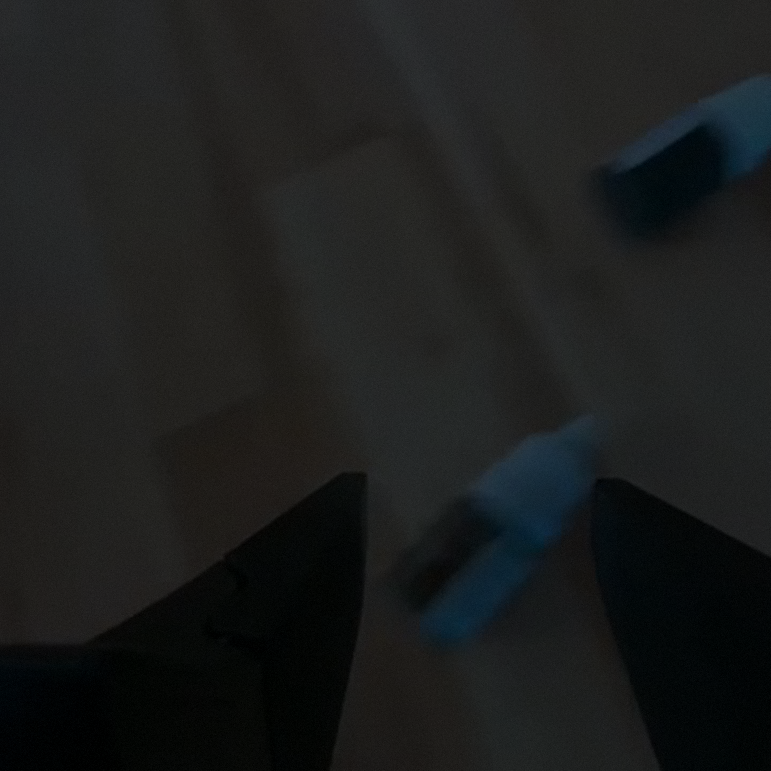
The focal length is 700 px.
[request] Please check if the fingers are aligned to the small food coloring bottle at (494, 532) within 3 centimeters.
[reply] Yes
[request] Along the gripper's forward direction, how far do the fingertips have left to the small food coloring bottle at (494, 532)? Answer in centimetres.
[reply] That'd be 1.5 centimeters.
